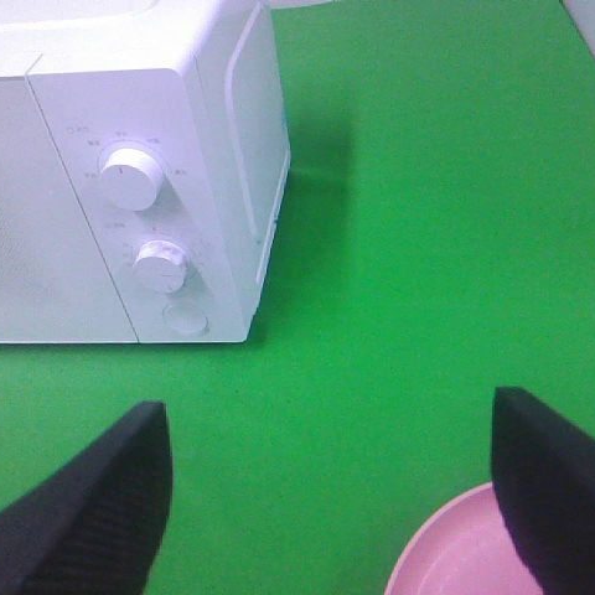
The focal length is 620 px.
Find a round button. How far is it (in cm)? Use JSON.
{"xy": [132, 176], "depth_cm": 38.1}
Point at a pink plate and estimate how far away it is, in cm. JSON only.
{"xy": [460, 554], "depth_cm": 38.0}
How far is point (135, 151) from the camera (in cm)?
38.6
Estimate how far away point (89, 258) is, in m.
0.453
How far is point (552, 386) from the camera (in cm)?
46.8
